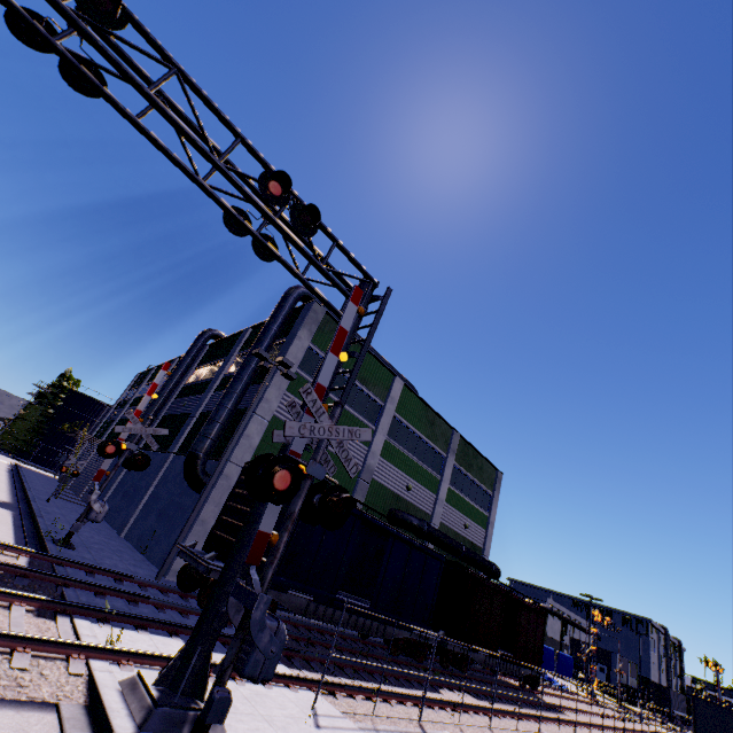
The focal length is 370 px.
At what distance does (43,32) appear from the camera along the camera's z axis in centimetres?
576

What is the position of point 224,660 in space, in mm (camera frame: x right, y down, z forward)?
(-1933, 3982, 4991)

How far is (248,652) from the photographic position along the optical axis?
5.04 meters

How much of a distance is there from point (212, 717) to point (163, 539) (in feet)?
48.7

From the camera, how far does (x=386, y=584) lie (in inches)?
630

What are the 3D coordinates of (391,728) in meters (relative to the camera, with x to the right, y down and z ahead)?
(0.62, 8.89, 9.03)

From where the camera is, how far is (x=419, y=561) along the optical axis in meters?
17.7

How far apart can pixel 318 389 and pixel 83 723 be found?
18.3ft

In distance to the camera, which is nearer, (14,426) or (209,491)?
(209,491)

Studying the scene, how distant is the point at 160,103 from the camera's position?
241 inches

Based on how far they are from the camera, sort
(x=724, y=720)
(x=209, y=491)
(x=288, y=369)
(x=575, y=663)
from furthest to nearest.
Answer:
(x=575, y=663), (x=724, y=720), (x=288, y=369), (x=209, y=491)

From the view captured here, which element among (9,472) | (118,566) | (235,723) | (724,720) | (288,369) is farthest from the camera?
(9,472)

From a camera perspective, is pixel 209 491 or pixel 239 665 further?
pixel 209 491

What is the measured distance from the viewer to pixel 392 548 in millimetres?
16477

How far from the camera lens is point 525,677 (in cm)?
2378

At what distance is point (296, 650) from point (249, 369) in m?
12.2

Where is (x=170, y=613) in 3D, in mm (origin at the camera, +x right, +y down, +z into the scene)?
(-5585, 7006, 10453)

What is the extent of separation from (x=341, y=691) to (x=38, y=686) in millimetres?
7046

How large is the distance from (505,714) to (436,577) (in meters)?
5.38

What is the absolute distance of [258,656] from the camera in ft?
16.5

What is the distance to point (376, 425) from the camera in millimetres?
23996

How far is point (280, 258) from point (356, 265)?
6.00 feet

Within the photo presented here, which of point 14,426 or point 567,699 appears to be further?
point 14,426
